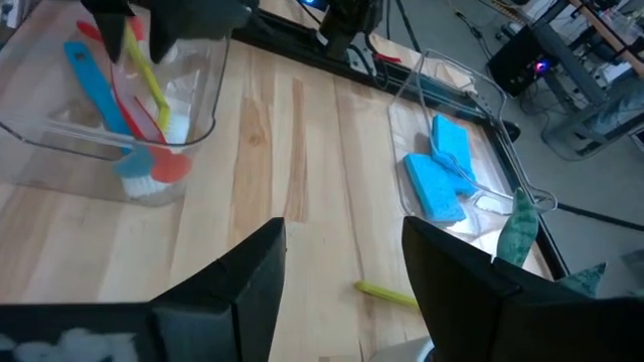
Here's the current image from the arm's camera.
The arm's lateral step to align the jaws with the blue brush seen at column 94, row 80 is 0.236 metres left.
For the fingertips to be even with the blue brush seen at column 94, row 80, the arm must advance 0.242 metres.
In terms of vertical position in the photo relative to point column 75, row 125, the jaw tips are further down.
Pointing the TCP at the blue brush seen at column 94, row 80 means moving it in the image up.
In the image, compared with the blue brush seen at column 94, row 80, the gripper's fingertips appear lower.
